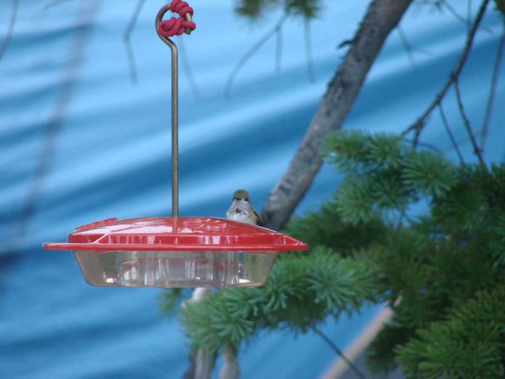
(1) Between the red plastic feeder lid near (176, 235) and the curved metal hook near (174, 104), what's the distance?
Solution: Around 4.4 in.
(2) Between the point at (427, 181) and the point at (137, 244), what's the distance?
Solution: Around 11.4 in.
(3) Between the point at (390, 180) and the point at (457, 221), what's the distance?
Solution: Around 2.7 in.
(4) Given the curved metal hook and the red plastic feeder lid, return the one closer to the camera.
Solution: It's the red plastic feeder lid.
